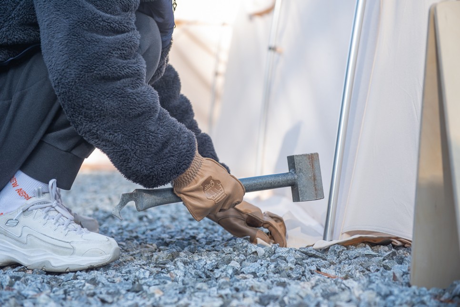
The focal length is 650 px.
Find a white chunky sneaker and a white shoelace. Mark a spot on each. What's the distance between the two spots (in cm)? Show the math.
White chunky sneaker: pixel (79, 217), depth ≈ 100.6 cm
White shoelace: pixel (51, 207), depth ≈ 86.3 cm
Offset across the image ≈ 2.8 cm
Depth offset = 100.6 − 86.3 = 14.3 cm
Straight-line distance = √(offset across the image² + depth offset²) = √(2.8² + 14.3²) = 14.6 cm
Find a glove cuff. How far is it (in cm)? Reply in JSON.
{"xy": [189, 172], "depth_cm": 84.6}
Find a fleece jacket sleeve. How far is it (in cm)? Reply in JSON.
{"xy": [182, 110], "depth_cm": 101.3}
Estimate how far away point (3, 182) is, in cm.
84.8
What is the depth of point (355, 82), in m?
0.983
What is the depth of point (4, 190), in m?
0.860
